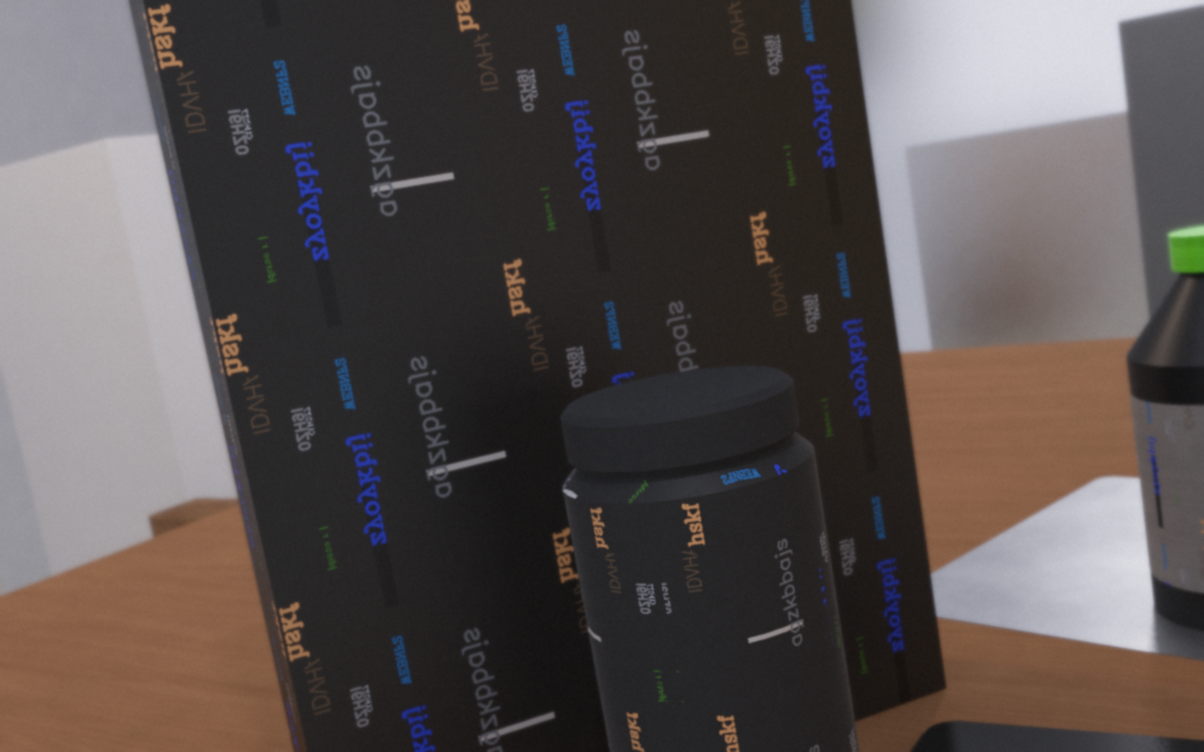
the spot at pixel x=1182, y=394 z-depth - 0.45 m
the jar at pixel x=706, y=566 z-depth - 0.30 m
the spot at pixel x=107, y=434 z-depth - 2.66 m
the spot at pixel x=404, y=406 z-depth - 0.38 m
